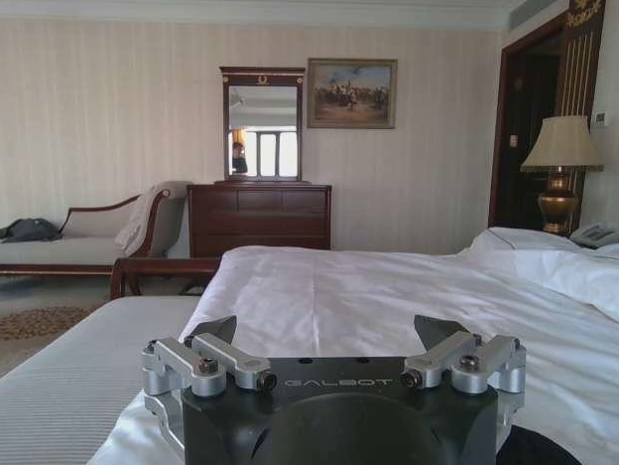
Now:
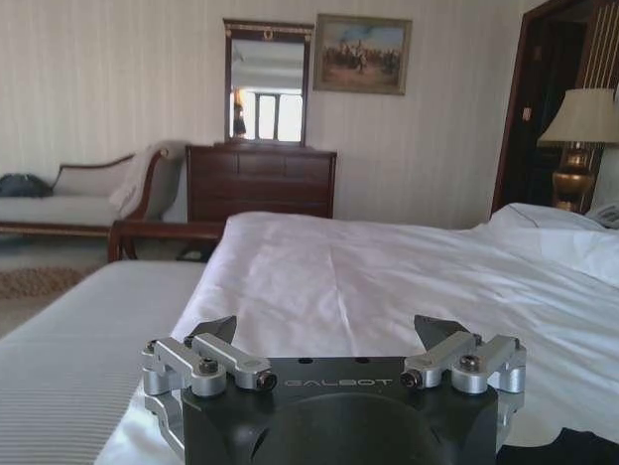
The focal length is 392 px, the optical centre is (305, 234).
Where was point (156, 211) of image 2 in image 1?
[160, 248]
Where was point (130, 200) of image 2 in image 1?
[134, 239]
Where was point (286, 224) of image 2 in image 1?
[276, 255]
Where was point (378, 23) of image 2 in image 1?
[365, 64]
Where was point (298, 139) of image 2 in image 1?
[295, 174]
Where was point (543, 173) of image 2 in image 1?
[534, 197]
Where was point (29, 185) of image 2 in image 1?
[39, 229]
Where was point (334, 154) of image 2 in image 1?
[329, 187]
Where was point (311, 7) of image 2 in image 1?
[303, 52]
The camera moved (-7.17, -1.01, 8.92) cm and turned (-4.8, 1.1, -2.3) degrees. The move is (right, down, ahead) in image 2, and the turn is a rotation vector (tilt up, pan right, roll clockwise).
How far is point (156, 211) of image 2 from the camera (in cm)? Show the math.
In image 1: (160, 248)
Lens distortion: small
With the camera's turn undone = (160, 248) rotated by (4.8, -1.1, 2.3) degrees = (151, 209)
Parallax in x = 151 − 156 = -5 px, too small to triangulate
Estimated depth ≈ 296.8 cm
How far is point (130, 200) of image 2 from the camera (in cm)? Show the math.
In image 1: (134, 239)
Lens distortion: small
With the camera's turn undone = (134, 239) rotated by (4.8, -1.1, 2.3) degrees = (125, 199)
Parallax in x = 125 − 130 = -5 px, too small to triangulate
Estimated depth ≈ 280.4 cm
